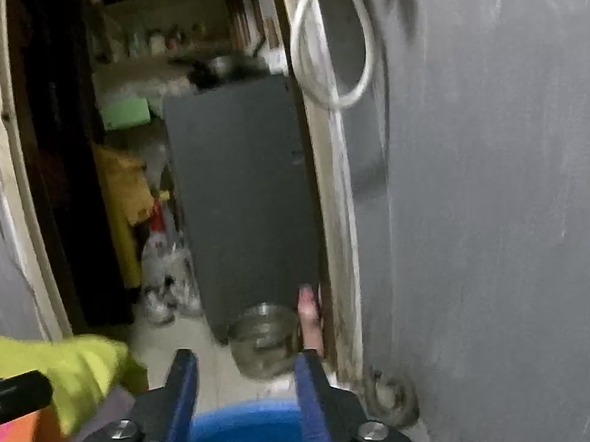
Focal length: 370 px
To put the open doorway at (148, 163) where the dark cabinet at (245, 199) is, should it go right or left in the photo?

Right.

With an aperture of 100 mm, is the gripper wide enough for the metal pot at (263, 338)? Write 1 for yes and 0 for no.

0

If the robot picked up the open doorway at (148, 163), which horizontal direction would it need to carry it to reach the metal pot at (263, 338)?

Right.

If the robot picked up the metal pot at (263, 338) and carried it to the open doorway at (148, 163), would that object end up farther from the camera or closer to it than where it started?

Farther.

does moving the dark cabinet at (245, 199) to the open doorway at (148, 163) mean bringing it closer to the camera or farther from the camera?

Farther.

